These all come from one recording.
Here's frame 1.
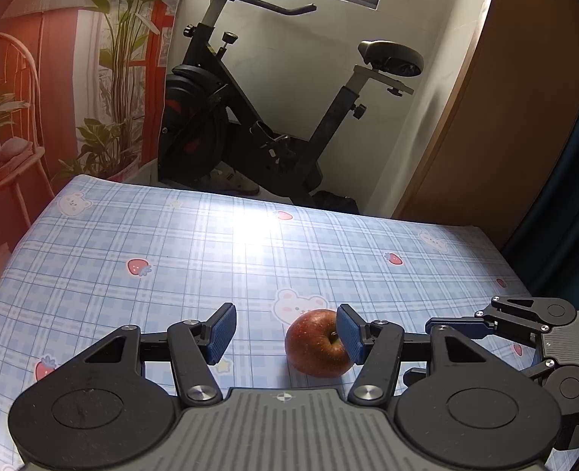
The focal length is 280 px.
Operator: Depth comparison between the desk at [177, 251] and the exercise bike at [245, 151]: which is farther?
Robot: I think the exercise bike.
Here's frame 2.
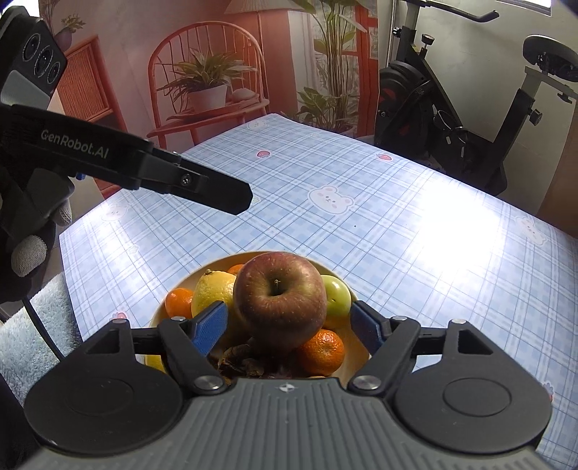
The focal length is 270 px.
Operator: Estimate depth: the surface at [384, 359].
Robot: The surface at [384, 359] sits about 2.6 in away.
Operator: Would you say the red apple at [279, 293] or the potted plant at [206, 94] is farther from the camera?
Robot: My answer is the potted plant.
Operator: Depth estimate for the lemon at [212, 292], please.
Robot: About 8.0 in from the camera.
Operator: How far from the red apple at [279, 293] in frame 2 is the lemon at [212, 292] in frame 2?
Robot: Just about 3.2 in.
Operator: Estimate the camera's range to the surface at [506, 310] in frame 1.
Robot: Estimated at 7.3 in.
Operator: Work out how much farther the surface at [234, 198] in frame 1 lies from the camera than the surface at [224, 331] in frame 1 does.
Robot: My estimate is 12.8 in.
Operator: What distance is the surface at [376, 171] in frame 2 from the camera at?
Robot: Approximately 16.5 in.
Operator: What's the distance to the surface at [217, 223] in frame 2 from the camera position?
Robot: I'd estimate 14.0 in.
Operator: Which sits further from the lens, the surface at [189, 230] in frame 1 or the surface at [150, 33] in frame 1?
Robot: It would be the surface at [150, 33] in frame 1.
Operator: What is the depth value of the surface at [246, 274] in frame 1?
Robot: Maybe 12.5 in.
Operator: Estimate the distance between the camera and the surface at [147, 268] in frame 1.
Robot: Somewhere near 11.1 in.
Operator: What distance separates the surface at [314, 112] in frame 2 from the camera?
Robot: That's 40.2 in.
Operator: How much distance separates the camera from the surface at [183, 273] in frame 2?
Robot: About 11.8 in.
